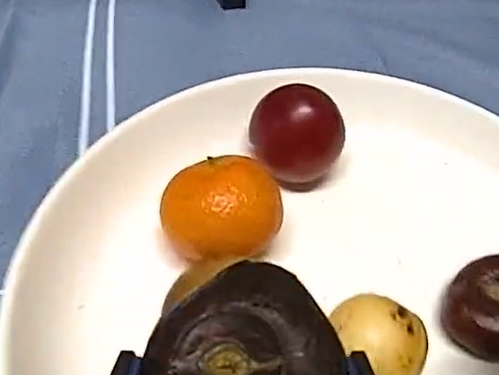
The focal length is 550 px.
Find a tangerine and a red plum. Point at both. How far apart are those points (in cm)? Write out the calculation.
Tangerine: pixel (219, 208), depth ≈ 18.6 cm
Red plum: pixel (295, 134), depth ≈ 21.8 cm
Gap in the image plane ≈ 4.2 cm
Depth gap = 21.8 − 18.6 = 3.2 cm
Distance = √(gap in the image plane² + depth gap²) = √(4.2² + 3.2²) = 5.3 cm
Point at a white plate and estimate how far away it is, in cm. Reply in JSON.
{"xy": [464, 156], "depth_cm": 24.8}
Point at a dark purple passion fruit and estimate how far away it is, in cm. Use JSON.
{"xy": [240, 372], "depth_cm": 10.5}
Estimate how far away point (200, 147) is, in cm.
23.4
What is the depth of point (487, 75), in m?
0.31
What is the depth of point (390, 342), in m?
0.16
